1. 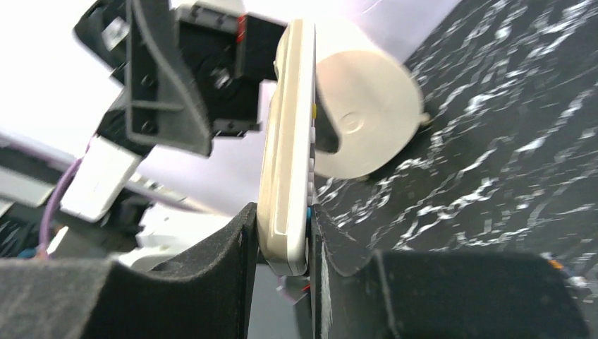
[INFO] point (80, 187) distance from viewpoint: 39.8 cm.
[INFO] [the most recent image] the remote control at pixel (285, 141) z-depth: 12.5 cm.
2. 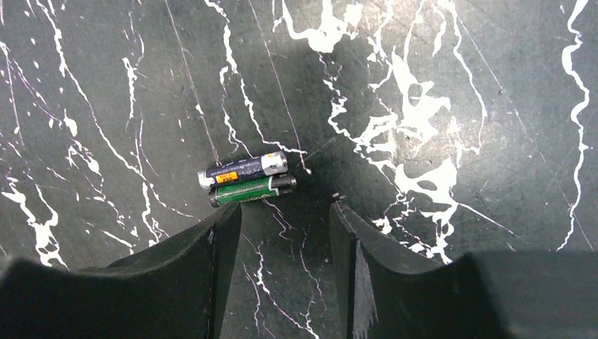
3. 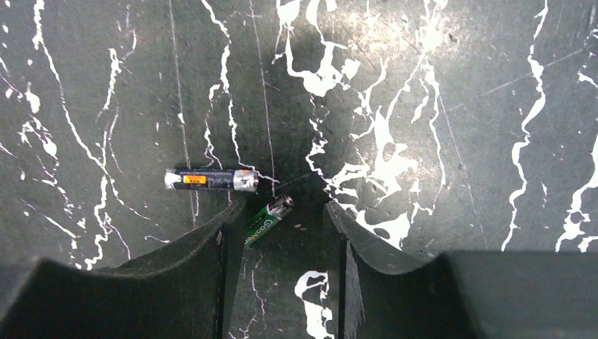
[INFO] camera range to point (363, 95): 13.3 cm.
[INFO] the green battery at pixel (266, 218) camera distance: 14.8 cm.
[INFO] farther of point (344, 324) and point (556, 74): Point (556, 74).
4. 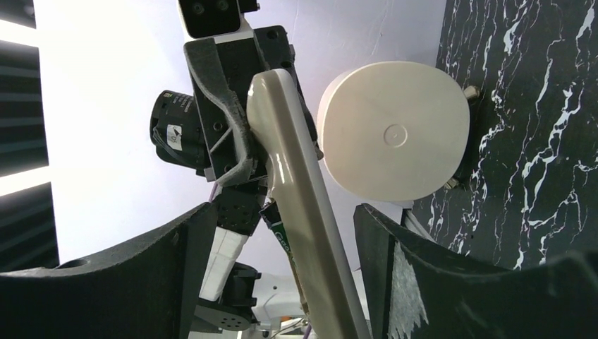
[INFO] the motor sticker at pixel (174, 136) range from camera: 28.1 cm.
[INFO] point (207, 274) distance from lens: 42.9 cm.
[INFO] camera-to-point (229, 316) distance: 46.8 cm.
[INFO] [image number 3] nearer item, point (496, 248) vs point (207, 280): Point (207, 280).
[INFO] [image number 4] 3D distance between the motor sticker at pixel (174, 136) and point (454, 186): 46.7 cm.
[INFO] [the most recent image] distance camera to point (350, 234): 80.8 cm.
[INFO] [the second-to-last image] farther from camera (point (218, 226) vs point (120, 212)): Point (120, 212).
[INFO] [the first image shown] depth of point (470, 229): 40.1 cm.
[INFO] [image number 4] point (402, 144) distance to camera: 48.9 cm.
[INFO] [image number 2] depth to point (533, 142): 13.1 cm.
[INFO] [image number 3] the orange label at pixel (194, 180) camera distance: 14.0 cm.
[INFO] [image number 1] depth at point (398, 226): 49.5 cm.
